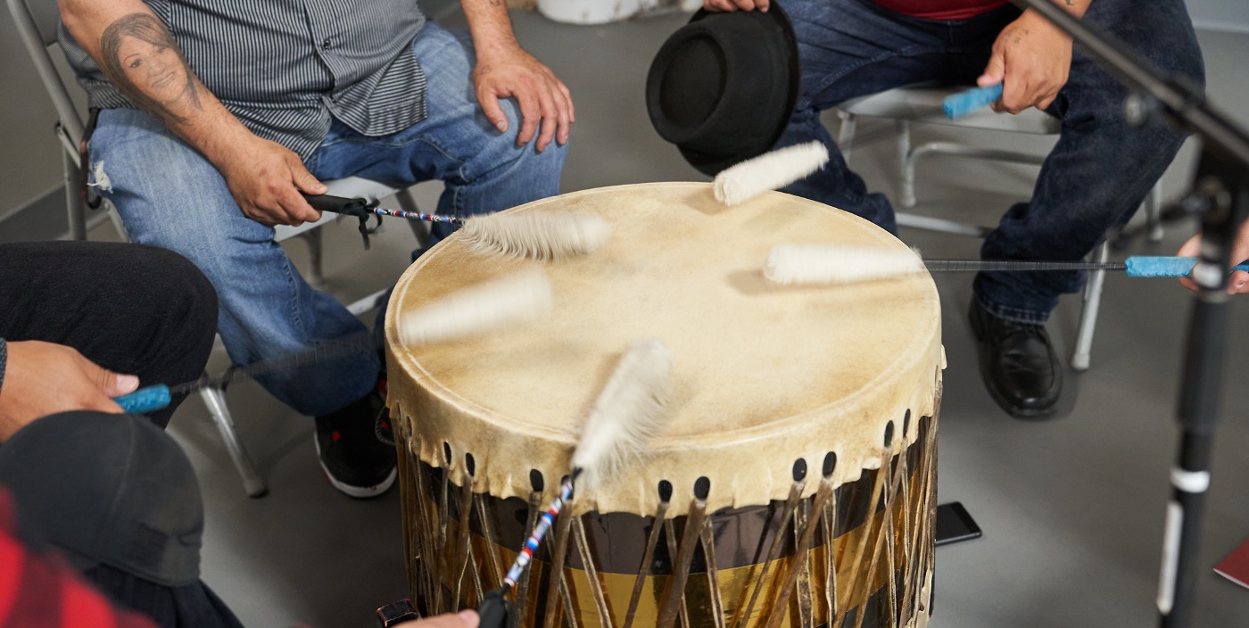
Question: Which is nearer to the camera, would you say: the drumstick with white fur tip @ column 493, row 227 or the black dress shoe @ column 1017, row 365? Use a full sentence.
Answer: For the drumstick with white fur tip @ column 493, row 227 versus the black dress shoe @ column 1017, row 365, closer to the camera is the drumstick with white fur tip.

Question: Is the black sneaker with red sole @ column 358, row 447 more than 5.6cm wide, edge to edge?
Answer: Yes.

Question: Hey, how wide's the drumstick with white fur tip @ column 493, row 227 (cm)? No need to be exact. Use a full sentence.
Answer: The physical width of the drumstick with white fur tip @ column 493, row 227 comes out to 4cm.

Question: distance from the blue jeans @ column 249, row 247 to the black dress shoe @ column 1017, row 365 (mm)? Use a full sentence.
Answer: As the crow flies, the blue jeans @ column 249, row 247 to the black dress shoe @ column 1017, row 365 is 1007mm.

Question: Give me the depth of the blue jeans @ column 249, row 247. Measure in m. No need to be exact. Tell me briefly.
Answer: The depth of the blue jeans @ column 249, row 247 is 1.77m.

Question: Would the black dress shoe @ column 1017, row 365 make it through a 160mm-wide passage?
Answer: Yes.

